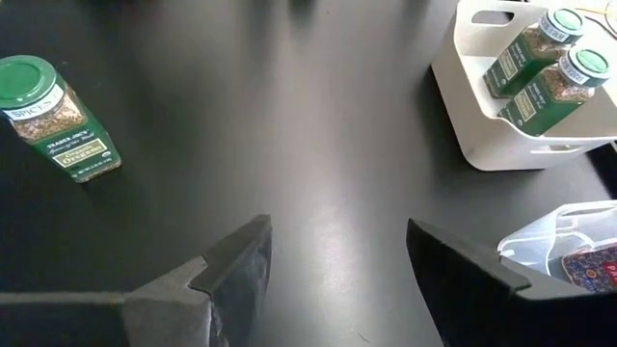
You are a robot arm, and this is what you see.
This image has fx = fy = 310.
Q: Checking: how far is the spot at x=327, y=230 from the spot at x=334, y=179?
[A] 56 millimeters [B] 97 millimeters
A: A
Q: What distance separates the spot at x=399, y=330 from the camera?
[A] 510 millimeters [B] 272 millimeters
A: B
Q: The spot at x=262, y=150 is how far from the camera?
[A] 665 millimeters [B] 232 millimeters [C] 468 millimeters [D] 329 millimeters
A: D
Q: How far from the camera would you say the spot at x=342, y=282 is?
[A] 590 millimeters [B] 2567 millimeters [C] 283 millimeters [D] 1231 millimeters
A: C
